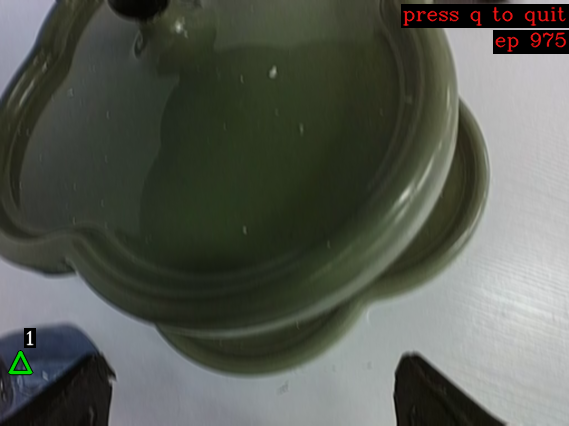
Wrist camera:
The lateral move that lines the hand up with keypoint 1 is 15.2 cm left.
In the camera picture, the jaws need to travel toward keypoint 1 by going down.
